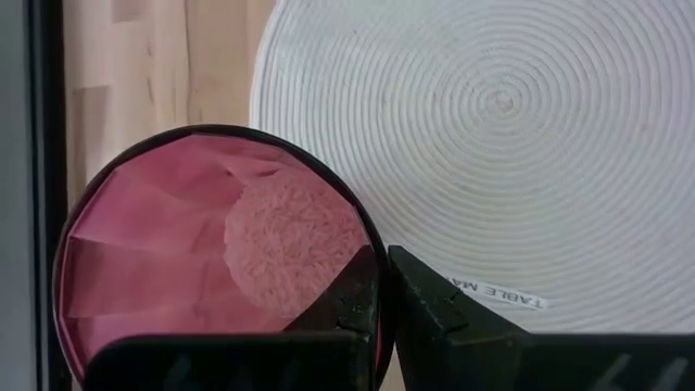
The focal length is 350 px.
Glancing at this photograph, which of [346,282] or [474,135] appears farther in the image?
[474,135]

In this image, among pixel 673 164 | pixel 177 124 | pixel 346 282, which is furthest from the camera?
pixel 177 124

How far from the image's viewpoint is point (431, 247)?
0.246m

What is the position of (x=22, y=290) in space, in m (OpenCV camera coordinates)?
(-0.290, 0.081, 0.307)

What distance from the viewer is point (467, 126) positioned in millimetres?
242

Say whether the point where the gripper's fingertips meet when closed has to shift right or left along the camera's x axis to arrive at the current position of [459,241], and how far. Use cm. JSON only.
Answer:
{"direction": "right", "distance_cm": 6.5}

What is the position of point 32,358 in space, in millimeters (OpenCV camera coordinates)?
(-277, 139, 304)

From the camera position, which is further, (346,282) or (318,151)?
(318,151)

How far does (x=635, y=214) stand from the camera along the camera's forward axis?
0.220 metres

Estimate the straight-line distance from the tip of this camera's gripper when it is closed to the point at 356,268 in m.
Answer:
0.024

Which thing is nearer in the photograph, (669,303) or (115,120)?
(669,303)

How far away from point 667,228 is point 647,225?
0.035ft

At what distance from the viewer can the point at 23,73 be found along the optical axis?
1.003 ft

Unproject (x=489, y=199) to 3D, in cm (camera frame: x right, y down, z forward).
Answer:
(9.4, 0.0, 23.8)

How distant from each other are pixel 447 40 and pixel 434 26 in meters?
0.014

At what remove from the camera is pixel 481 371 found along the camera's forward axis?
0.147 feet

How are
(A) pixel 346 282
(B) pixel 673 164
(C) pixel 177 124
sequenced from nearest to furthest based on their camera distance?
1. (A) pixel 346 282
2. (B) pixel 673 164
3. (C) pixel 177 124

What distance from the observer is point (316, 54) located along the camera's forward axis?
0.869ft

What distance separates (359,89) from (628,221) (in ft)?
0.647

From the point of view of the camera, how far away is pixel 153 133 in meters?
0.293

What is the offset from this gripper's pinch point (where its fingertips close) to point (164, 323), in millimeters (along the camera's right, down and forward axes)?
(-79, 27, 20)

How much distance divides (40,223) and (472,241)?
14.11 inches

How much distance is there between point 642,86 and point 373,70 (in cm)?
17.3

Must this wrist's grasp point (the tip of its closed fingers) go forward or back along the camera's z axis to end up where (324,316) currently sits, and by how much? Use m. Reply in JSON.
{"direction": "back", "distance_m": 0.045}

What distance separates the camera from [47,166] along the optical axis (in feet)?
0.989

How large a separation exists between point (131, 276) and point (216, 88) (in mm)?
195

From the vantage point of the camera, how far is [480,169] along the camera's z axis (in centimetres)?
23.9
